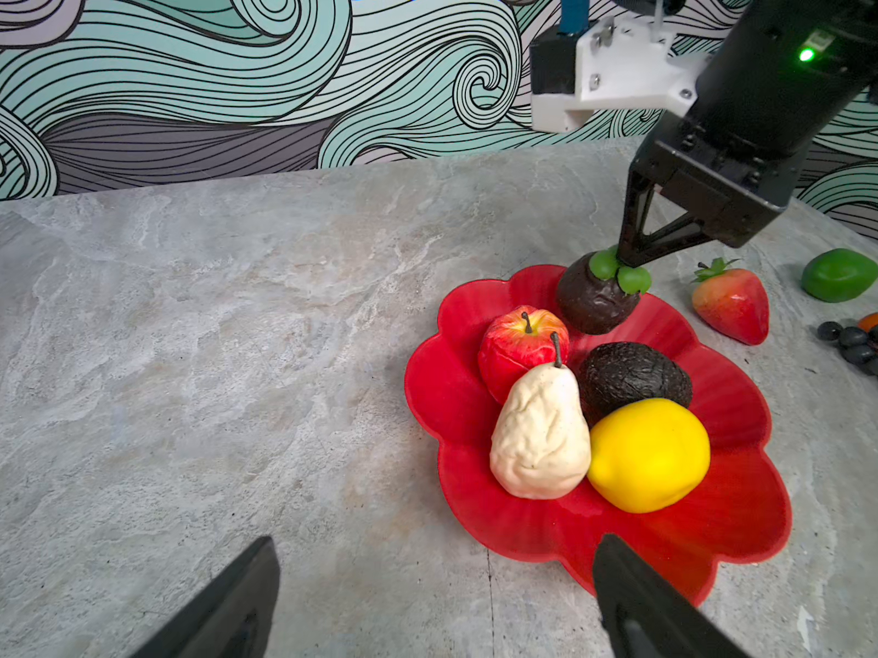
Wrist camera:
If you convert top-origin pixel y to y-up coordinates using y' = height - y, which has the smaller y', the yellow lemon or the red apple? the yellow lemon
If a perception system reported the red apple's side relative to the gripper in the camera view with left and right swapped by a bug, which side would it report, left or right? left
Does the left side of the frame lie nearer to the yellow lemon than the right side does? no
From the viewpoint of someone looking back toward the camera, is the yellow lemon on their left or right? left
